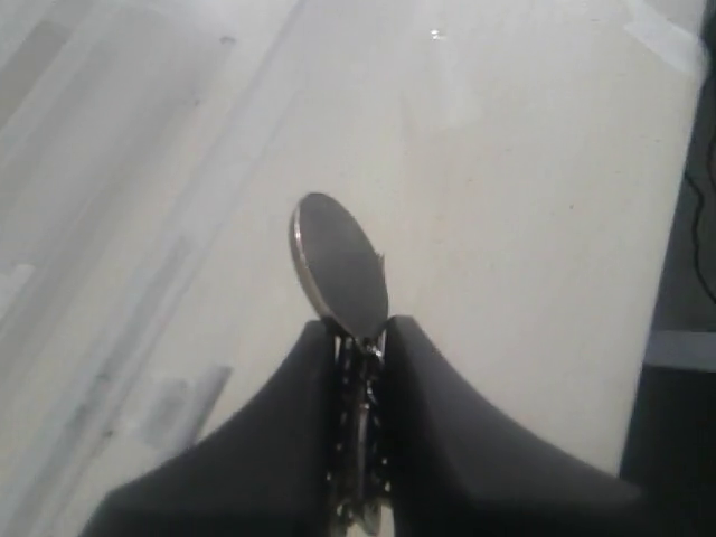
Operator: What's the range from the camera to the point at [434, 291]?
Robot: About 23.2 centimetres.
Operator: Looking at this photo, what's the depth of the point at [173, 253]?
Robot: About 25.4 centimetres.
Operator: The point at [611, 176] — depth?
Robot: About 24.2 centimetres.
Operator: Depth of the point at [20, 223] from the viewer?
Robot: About 27.0 centimetres.
